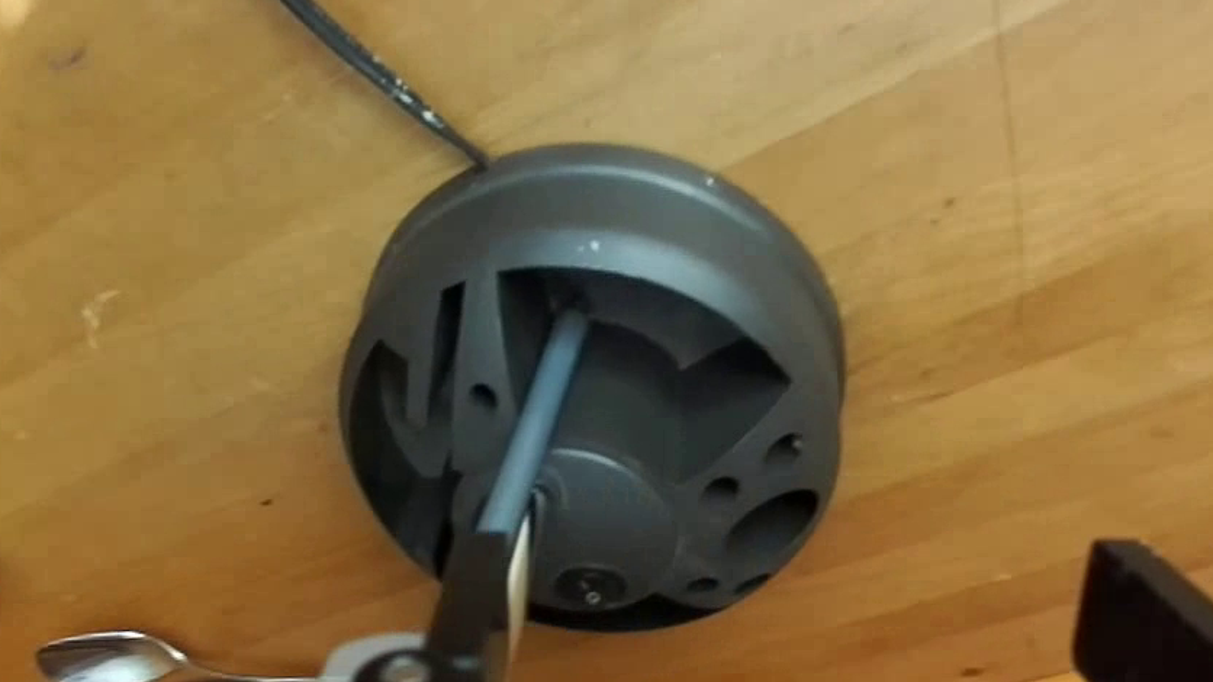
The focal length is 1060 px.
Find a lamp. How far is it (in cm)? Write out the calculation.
Pixel: (618, 511)
Edges: (361, 310), (837, 466)
Span in the image = sqrt((837 - 361)**2 + (466 - 310)**2) = 501 px
Real span ~ 15.2 cm
Distance from the camera = focal length * real span / span in the image = 1060 * 15.2 / 501 = 32.2 cm
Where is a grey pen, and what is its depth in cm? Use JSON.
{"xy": [541, 417], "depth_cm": 29.0}
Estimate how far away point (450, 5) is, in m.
0.311
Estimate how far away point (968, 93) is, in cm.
31.0
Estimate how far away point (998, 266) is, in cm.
34.3
